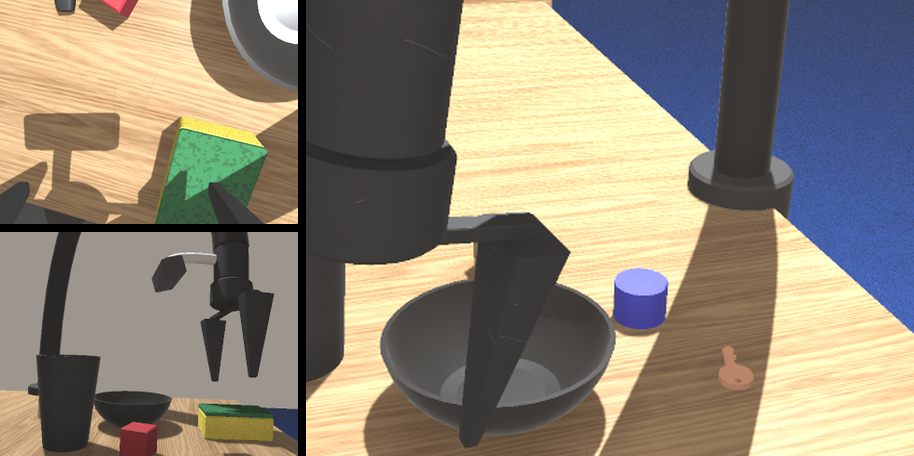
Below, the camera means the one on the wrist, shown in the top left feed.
* **farther from viewpoint the bowl near (297, 17) vs the spot at (278, 179):** The spot at (278, 179)
* **dist the sponge near (191, 177) to the bowl near (297, 17):** 0.13 m
* **distance camera to the sponge near (191, 177):** 0.18 m
* **lens-to-spot at (80, 37) distance:** 0.21 m
* **depth reading for the spot at (176, 94):** 0.21 m
* **distance from camera to the spot at (162, 9):** 0.20 m
* **the spot at (224, 114) camera range:** 0.21 m
* **the spot at (145, 204) depth:** 0.24 m
